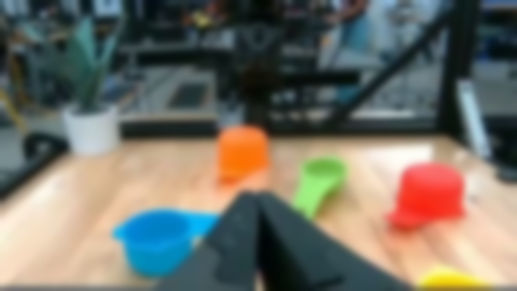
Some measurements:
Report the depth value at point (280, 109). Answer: 83.4cm
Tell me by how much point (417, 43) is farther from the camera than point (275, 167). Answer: 9.8cm
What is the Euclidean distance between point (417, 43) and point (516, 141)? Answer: 27.2cm
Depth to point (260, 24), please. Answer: 58.4cm
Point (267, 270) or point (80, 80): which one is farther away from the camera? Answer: point (80, 80)
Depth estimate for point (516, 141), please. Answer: 77.5cm
